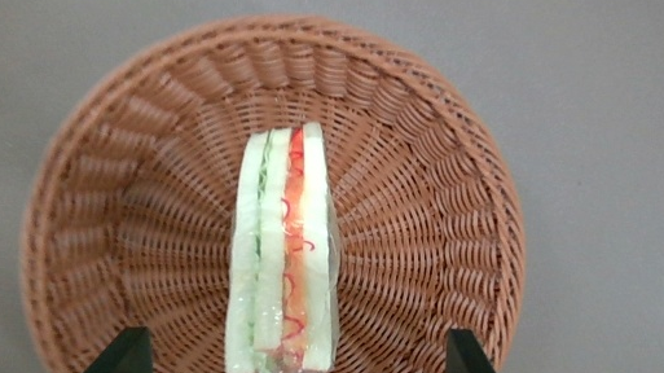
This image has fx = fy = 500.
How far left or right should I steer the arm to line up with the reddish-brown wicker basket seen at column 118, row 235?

left: 13.2 cm

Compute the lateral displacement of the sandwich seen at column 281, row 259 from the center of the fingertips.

left: 1.6 cm

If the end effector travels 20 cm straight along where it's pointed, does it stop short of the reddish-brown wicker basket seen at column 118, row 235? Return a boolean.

false

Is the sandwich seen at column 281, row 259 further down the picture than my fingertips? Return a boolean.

false

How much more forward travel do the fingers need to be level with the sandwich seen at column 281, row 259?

approx. 8.0 cm

